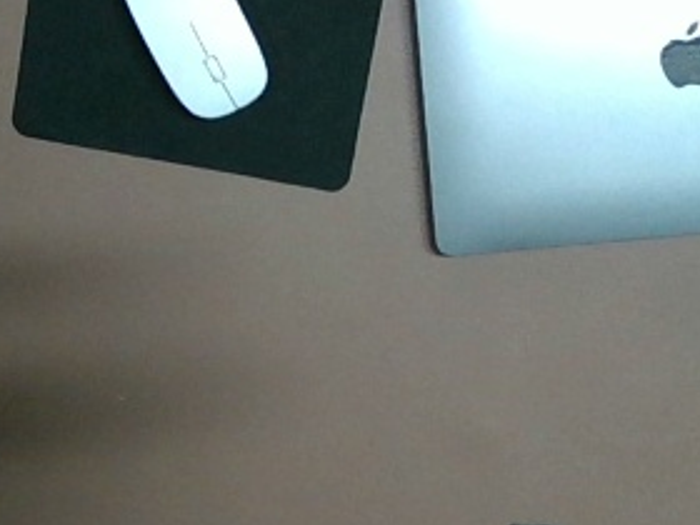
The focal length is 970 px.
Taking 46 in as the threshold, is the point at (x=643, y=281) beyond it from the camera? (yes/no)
No
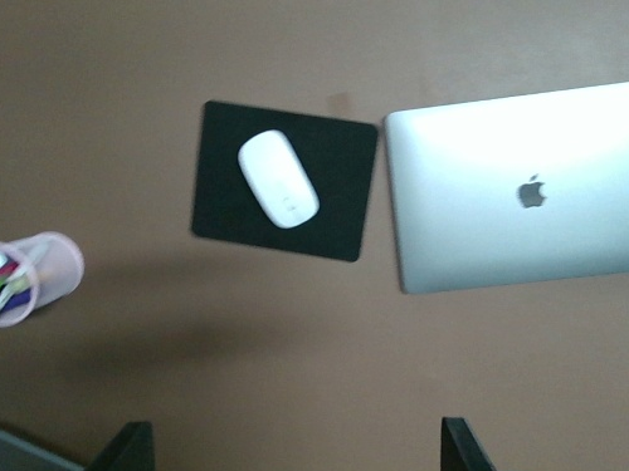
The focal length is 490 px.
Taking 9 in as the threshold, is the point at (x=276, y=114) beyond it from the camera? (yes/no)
Yes
